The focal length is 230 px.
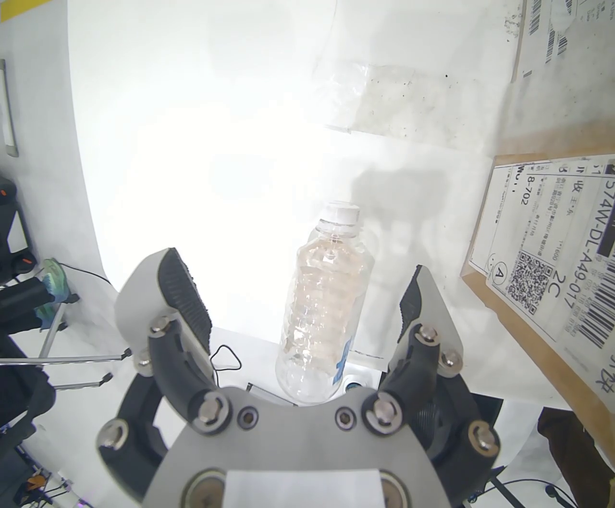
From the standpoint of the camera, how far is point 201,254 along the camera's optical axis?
0.256 m

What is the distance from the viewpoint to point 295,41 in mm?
165

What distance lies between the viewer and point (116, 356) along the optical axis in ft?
4.080

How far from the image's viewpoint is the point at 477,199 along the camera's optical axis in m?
0.172

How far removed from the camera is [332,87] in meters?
0.171

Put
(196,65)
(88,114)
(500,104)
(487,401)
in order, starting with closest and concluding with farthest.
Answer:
(500,104)
(196,65)
(88,114)
(487,401)

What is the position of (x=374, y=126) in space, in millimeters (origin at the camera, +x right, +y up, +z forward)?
(57, 100, 173)

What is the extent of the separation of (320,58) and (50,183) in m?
1.592

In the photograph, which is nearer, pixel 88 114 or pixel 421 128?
pixel 421 128

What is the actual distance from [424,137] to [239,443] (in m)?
0.206

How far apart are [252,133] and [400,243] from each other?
16.0 cm

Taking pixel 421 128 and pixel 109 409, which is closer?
pixel 421 128

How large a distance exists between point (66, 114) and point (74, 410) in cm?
243.9

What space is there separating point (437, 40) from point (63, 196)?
1.598 metres

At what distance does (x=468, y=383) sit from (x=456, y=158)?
0.224 metres

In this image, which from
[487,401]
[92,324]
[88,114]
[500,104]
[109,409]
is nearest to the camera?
[500,104]

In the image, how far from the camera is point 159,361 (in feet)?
0.234

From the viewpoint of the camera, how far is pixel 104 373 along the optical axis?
1.562 m

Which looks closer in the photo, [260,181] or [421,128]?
[421,128]

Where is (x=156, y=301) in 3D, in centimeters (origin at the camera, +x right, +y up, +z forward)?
(-5.5, -1.8, 8.7)

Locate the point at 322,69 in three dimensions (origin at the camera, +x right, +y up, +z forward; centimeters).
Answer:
(1.7, 14.1, 16.8)

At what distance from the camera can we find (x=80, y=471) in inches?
86.27

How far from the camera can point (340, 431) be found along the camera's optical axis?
0.172ft
